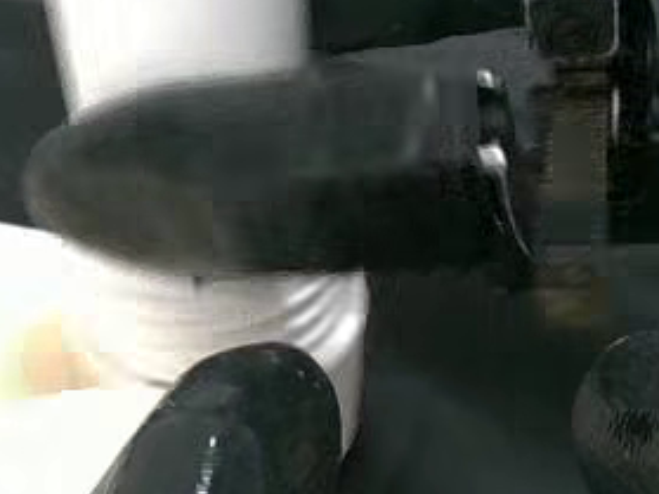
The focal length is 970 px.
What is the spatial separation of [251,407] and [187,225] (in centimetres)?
4.4

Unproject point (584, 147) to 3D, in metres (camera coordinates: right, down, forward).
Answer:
(0.029, -0.011, 0.107)

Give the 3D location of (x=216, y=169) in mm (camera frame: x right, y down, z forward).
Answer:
(-13, -9, 115)

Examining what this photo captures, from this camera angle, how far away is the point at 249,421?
79 millimetres

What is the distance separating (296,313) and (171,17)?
0.05 meters

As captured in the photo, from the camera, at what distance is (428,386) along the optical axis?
19.6cm

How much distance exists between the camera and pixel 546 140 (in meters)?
0.11

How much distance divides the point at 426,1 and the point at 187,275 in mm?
54

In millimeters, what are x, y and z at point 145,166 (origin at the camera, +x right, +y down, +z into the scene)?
(-22, -10, 120)

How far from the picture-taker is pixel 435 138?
108 mm

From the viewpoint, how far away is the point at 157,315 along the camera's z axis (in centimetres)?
14.5

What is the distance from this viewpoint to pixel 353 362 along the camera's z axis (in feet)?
0.55

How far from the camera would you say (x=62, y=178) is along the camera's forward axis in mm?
130

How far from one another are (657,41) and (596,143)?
1.6 cm

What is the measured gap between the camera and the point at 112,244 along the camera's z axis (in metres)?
0.13

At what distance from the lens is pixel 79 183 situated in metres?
0.13
